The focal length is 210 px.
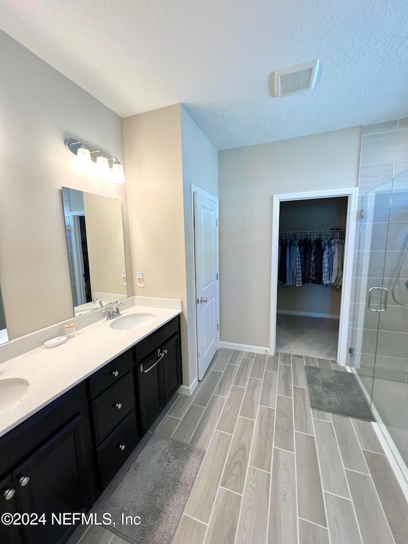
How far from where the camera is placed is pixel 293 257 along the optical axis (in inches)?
144

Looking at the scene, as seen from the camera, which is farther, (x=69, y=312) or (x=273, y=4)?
(x=69, y=312)

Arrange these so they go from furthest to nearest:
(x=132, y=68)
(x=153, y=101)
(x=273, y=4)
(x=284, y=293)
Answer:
(x=284, y=293)
(x=153, y=101)
(x=132, y=68)
(x=273, y=4)

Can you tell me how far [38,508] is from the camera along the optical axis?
35.0 inches

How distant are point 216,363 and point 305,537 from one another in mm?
1682

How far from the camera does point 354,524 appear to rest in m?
1.15

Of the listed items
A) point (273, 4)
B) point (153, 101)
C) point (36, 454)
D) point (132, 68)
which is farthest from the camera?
point (153, 101)

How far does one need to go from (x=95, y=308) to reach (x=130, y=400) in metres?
0.80

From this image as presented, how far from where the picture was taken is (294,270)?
12.0ft

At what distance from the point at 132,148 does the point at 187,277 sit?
1.36 metres

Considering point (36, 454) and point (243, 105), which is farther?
point (243, 105)

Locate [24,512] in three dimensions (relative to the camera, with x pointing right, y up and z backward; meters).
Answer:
(-0.71, -0.95, -0.83)

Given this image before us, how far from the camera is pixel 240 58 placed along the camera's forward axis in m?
1.39

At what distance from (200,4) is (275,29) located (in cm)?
44

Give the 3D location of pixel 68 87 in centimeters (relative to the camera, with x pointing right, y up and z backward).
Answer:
(-100, 136, -155)

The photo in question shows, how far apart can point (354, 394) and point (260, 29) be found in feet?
9.83

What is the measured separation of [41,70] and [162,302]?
189 centimetres

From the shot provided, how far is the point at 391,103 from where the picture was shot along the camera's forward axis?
1.86m

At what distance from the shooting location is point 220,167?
9.18 feet

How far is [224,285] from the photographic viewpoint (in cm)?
297

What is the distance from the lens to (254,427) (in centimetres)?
177

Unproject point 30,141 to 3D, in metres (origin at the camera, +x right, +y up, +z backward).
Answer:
(-1.09, 0.82, -1.33)

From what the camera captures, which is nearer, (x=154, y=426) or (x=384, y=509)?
(x=384, y=509)
